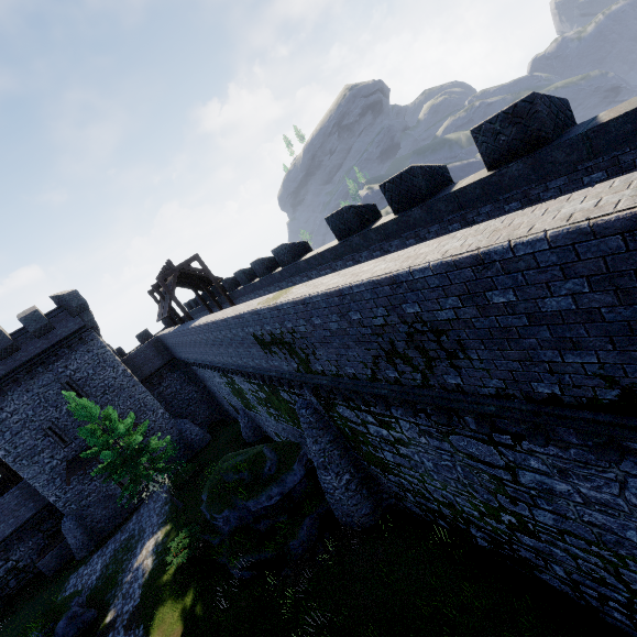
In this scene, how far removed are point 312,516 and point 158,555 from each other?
38.9 feet

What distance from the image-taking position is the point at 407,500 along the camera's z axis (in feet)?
43.2

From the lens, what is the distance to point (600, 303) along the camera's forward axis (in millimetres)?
3469

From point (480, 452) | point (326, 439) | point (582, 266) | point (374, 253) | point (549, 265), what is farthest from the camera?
point (326, 439)

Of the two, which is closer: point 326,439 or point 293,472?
point 326,439

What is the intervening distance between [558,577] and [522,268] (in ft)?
30.5

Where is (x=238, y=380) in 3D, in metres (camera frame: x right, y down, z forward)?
(-4.93, 3.82, 21.82)

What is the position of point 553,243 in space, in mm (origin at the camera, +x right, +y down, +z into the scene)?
(2336, -739, 3441)

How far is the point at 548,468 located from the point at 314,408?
29.2ft

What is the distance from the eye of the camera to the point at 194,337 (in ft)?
66.7

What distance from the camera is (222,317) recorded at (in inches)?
541

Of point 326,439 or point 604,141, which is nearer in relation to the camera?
point 604,141

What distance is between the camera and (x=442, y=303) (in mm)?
4992

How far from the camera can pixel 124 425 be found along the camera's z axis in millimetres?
22589

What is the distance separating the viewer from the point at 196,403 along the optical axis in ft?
116

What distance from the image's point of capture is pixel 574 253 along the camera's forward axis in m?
3.36

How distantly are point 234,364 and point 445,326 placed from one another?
13.4 metres

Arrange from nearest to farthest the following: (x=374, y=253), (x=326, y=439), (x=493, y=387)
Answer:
(x=493, y=387) < (x=374, y=253) < (x=326, y=439)

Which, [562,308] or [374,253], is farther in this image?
[374,253]

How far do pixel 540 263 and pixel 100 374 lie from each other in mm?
32924

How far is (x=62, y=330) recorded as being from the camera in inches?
1093

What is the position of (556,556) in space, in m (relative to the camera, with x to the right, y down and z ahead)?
(5.58, 5.58, 8.06)

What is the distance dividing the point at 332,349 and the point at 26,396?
95.7ft
